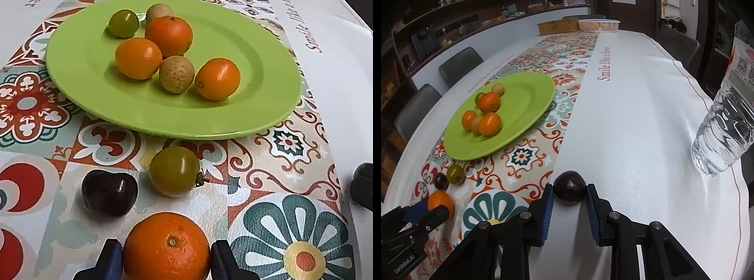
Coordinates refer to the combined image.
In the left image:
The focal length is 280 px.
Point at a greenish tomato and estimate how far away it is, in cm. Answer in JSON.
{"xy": [174, 170], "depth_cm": 14.4}
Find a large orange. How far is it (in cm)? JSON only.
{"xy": [166, 255], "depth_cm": 10.5}
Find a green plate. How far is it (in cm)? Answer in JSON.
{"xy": [260, 80], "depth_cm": 21.6}
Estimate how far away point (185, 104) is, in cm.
19.4
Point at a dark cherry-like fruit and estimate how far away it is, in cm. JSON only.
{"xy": [109, 192], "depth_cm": 13.3}
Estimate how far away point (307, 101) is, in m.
0.230
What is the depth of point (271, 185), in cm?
17.3
